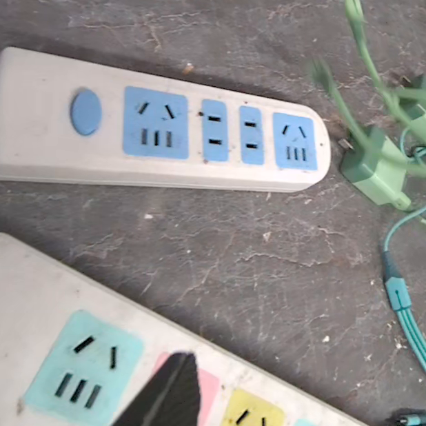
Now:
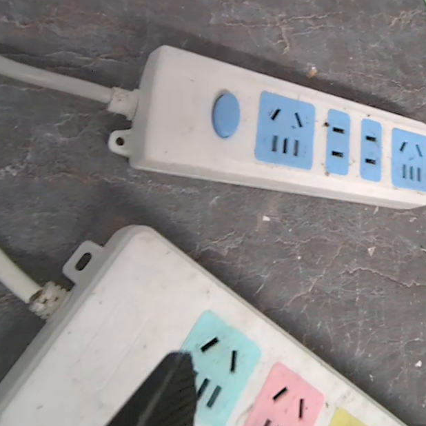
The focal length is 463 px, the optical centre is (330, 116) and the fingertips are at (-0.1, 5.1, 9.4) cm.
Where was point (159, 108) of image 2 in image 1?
[6, 110]
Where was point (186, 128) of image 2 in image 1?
[40, 128]
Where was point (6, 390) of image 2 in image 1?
out of view
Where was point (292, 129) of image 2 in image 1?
[163, 121]
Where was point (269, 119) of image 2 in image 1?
[137, 113]
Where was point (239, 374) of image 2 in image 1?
[121, 370]
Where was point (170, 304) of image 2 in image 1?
[33, 308]
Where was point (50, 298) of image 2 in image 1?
out of view
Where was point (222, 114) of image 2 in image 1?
[82, 111]
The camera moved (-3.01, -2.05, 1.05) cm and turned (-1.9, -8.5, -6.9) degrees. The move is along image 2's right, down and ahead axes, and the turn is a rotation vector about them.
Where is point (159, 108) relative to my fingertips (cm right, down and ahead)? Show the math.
Match in image 1: (6, 110)
Lens distortion: small
Corrected for the turn = (6, 110) rotated by (1.9, 8.5, 6.9) degrees = (102, 64)
Disparity in x = 102 - 159 = -57 px
Pixels from centre = 102 - 330 = -228 px
Depth = (focal length × move right - pixels from centre × move ahead) / disparity = (463 × (-3.01) - (-228) × 1.05) / (-57) = (-1393.63 - (-239.4)) / (-57) = -1154.23 / (-57) = 20.2 cm
Right of the camera = (x - centre x) × depth / focal length = (159 - 330) × 20.2 / 463 = -7.5 cm
Down from the camera = (y - centre y) × depth / focal length = (108 - 116) × 20.2 / 463 = -0.3 cm
From the fingertips = (right, down, depth) - fingertips = (-7.5, -0.3, 20.2) - (-0.1, 5.1, 9.4) = (-7.4, -5.4, 10.8) cm
Between the fingers? no
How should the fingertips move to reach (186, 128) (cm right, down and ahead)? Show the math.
Match in image 1: (40, 128)
Lens distortion: small
Corrected for the turn = (40, 128) rotated by (1.9, 8.5, 6.9) degrees = (129, 84)
Disparity in x = 129 - 186 = -57 px
Pixels from centre = 129 - 330 = -201 px
Depth = (focal length × move right - pixels from centre × move ahead) / disparity = (463 × (-3.01) - (-201) × 1.05) / (-57) = (-1393.63 - (-211.05)) / (-57) = -1182.58 / (-57) = 20.7 cm
Right of the camera = (x - centre x) × depth / focal length = (186 - 330) × 20.7 / 463 = -6.4 cm
Down from the camera = (y - centre y) × depth / focal length = (128 - 116) × 20.7 / 463 = 0.5 cm
From the fingertips = (right, down, depth) - fingertips = (-6.4, 0.5, 20.7) - (-0.1, 5.1, 9.4) = (-6.3, -4.6, 11.3) cm
Between the fingers? no
